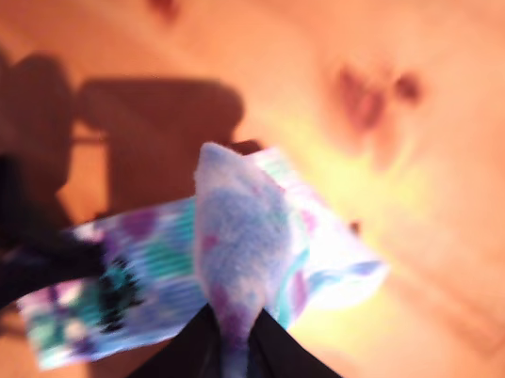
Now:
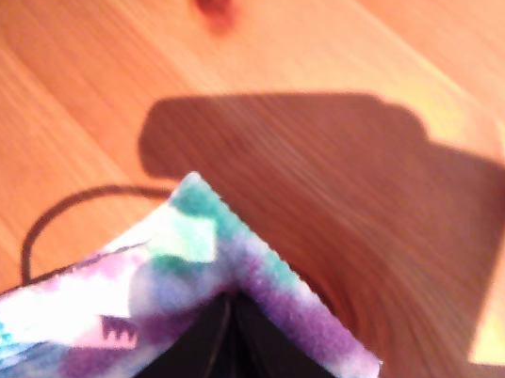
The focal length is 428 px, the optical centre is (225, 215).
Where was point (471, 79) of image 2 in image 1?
[314, 32]
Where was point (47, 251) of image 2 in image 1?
[93, 168]
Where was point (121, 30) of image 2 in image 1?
[112, 24]
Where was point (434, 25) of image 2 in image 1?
[292, 5]
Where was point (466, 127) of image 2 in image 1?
[316, 57]
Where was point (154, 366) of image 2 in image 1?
on the gripper
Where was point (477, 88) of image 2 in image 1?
[318, 36]
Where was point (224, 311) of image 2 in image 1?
on the gripper
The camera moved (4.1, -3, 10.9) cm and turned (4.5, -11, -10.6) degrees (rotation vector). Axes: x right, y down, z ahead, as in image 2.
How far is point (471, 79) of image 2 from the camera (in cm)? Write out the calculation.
Same point in image 1: (314, 32)
Lens distortion: small
Corrected for the turn = (314, 32) rotated by (-4.5, 11, 10.6) degrees = (431, 87)
Shift in x = 431 - 471 = -40 px
Pixels from centre = 431 - 225 = 206 px
Depth = (focal length * move right - pixels from centre * move ahead) / shift = (428 * 4.1 - 206 * 10.9) / (-40) = (1754.8 - 2245.4) / (-40) = -490.6 / (-40) = 12.3 cm
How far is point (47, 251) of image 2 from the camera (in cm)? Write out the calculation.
Same point in image 1: (93, 168)
Lens distortion: small
Corrected for the turn = (93, 168) rotated by (-4.5, 11, 10.6) degrees = (186, 188)
Shift in x = 186 - 47 = 139 px
Pixels from centre = 186 - 225 = -39 px
Depth = (focal length * move right - pixels from centre * move ahead) / shift = (428 * 4.1 - (-39) * 10.9) / 139 = (1754.8 - (-425.1)) / 139 = 2179.9 / 139 = 15.7 cm
